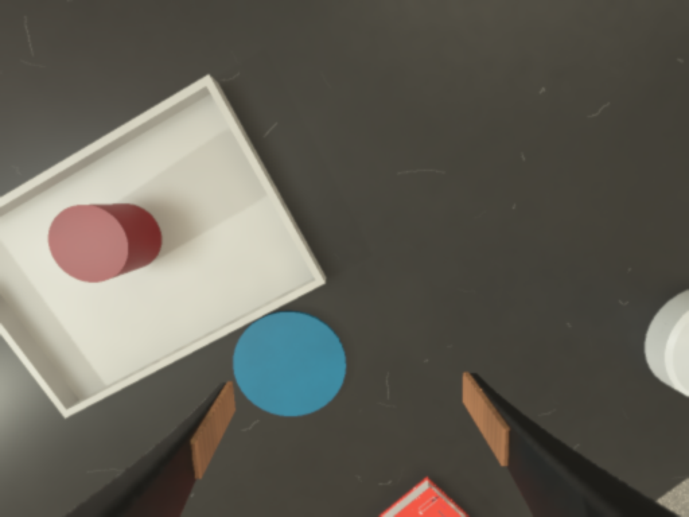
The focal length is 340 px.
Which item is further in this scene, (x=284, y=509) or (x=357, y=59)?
(x=284, y=509)

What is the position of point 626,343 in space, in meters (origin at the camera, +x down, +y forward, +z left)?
(0.070, 0.274, -0.230)

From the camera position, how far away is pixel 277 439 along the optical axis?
0.942 ft

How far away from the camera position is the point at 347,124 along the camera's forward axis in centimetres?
24.1

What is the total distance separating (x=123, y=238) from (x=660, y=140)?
37.9 cm

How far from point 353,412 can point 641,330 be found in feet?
0.80

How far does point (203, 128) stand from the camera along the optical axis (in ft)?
0.78

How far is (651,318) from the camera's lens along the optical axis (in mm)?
270

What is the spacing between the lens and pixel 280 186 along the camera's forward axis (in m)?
0.25

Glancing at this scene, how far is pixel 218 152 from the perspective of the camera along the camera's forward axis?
24.1 centimetres

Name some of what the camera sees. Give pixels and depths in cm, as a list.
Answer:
- coaster (289,362): 27.0 cm
- tray (193,267): 25.6 cm
- cylinder (104,240): 21.1 cm

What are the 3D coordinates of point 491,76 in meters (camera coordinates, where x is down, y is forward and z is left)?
(-0.128, 0.237, -0.104)

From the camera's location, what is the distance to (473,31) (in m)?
0.23

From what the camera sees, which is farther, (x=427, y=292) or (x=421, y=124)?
(x=427, y=292)

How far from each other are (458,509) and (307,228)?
283mm

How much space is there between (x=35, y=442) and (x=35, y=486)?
44 millimetres

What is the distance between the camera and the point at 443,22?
0.23 meters
